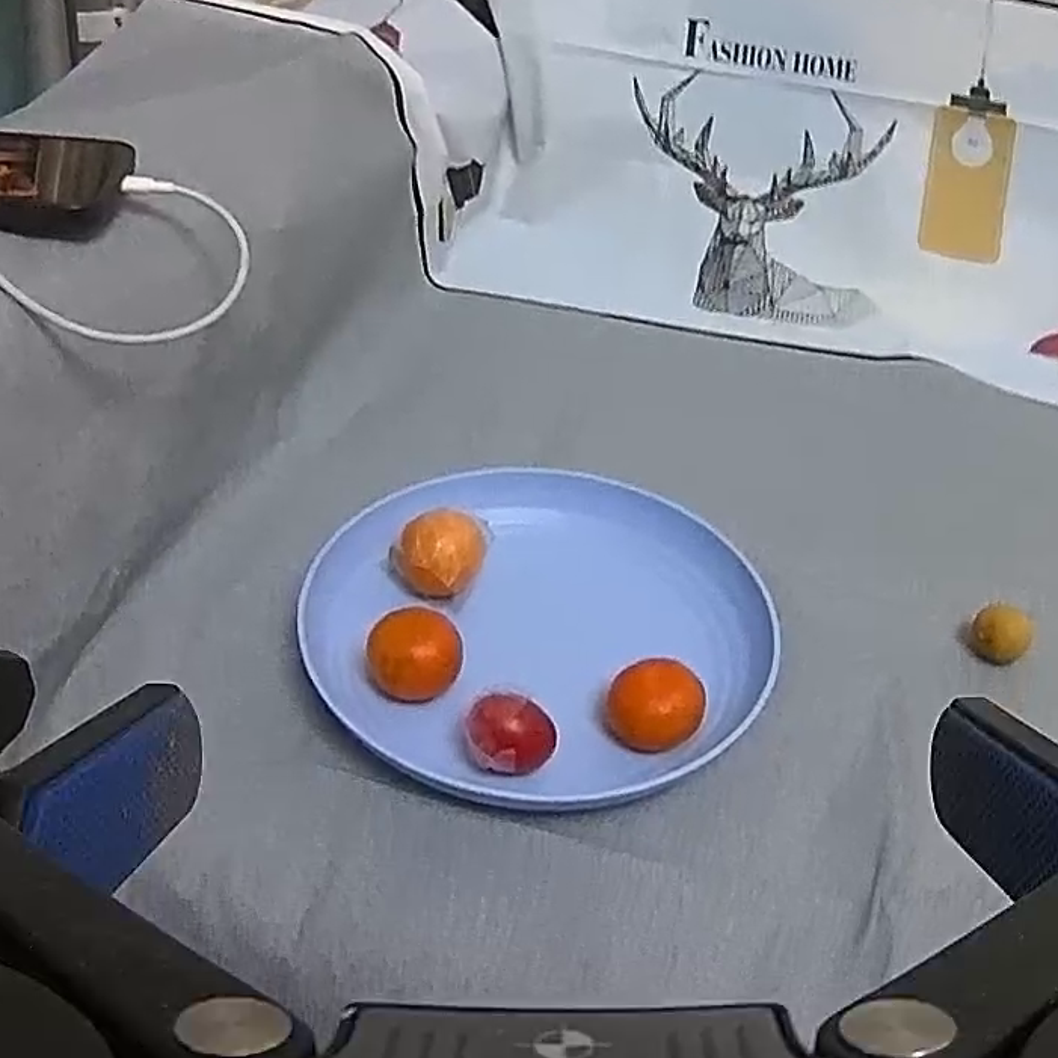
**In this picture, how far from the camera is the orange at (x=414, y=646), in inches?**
17.1 inches

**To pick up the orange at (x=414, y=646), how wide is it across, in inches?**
1.5 inches

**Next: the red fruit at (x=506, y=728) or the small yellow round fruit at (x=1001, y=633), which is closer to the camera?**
the red fruit

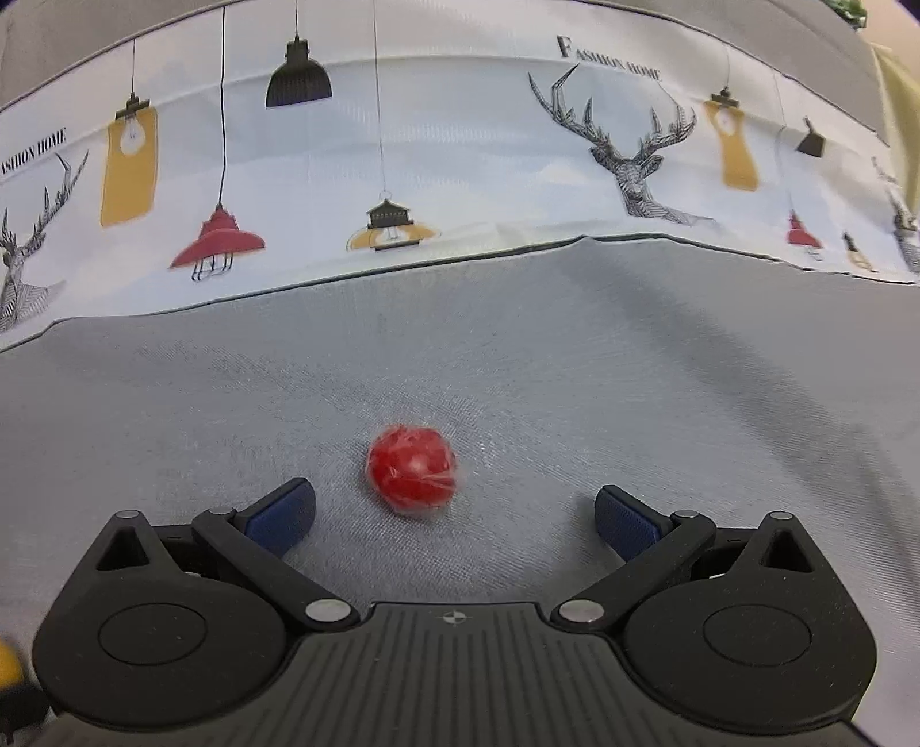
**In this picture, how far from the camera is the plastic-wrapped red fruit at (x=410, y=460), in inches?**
5.3 inches

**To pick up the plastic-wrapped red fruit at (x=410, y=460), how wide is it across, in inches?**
1.2 inches

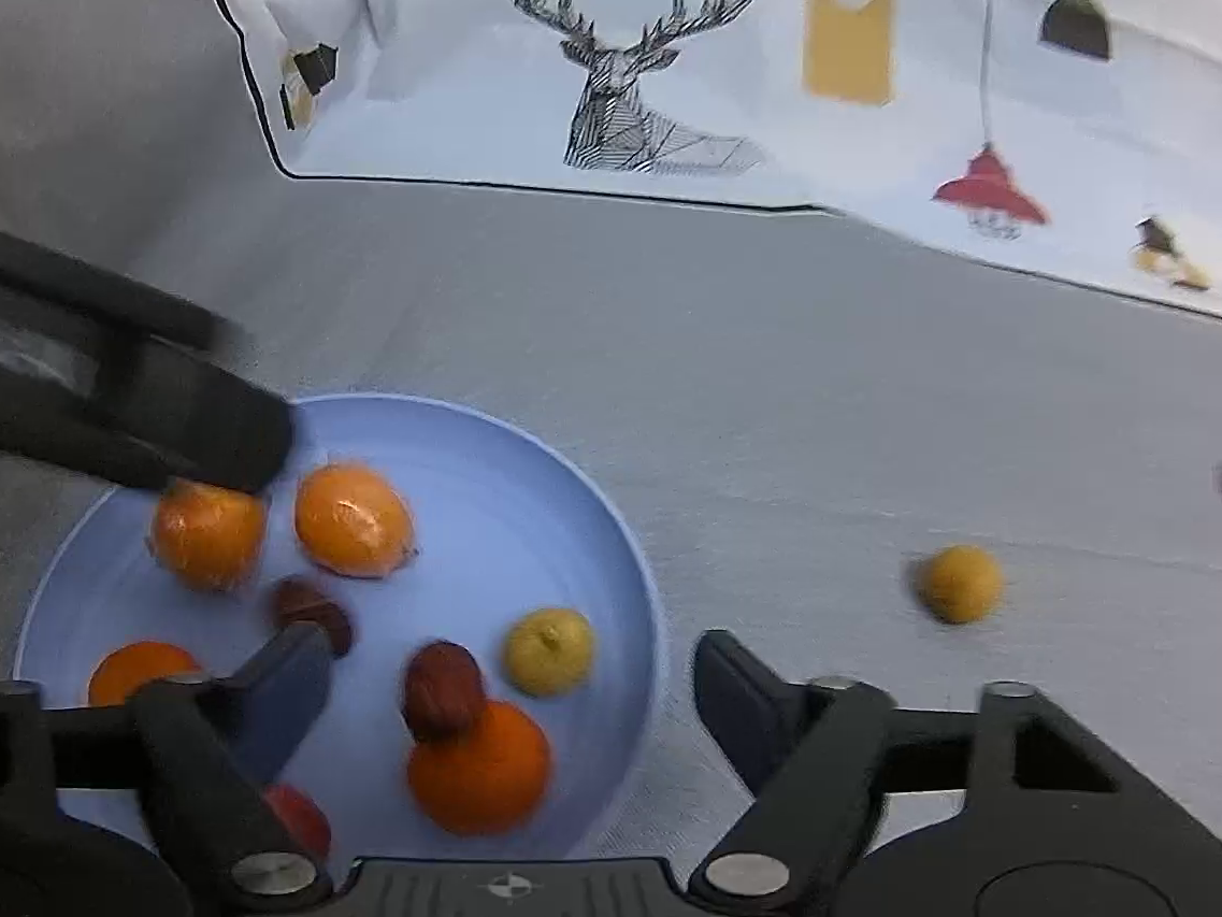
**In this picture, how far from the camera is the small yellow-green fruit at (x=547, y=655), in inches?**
8.8 inches

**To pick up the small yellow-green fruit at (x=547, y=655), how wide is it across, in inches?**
1.0 inches

